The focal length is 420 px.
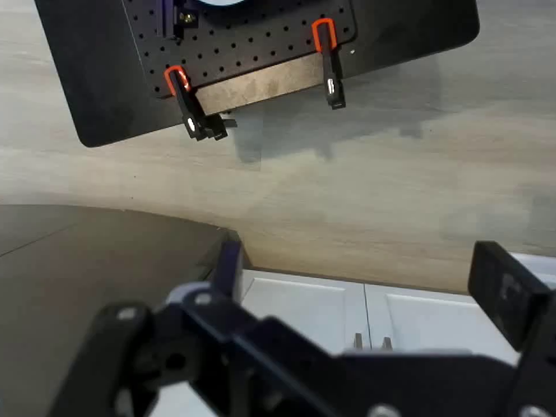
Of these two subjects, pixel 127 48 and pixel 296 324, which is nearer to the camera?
pixel 127 48

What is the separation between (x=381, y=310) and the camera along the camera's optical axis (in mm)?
1112

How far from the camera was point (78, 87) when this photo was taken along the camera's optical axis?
64.3 cm

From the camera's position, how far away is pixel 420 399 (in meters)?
0.083

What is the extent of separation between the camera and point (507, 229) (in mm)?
1282

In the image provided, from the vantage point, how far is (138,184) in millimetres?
1449

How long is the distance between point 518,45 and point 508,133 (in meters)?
0.239

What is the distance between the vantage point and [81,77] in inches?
25.14

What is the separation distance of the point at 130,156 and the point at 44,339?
865mm

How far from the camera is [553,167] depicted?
1.225 metres

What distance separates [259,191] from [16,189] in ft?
2.951

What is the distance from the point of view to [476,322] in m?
1.082

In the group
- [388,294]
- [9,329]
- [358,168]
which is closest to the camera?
[9,329]

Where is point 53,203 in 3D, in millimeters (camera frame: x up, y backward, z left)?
(17, -1509, 800)

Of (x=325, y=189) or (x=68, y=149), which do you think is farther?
(x=68, y=149)

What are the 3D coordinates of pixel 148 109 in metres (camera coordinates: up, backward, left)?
(0.147, -0.632, 0.193)

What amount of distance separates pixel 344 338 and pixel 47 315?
605 millimetres

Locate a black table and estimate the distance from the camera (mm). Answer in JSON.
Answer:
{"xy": [110, 110], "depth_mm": 643}
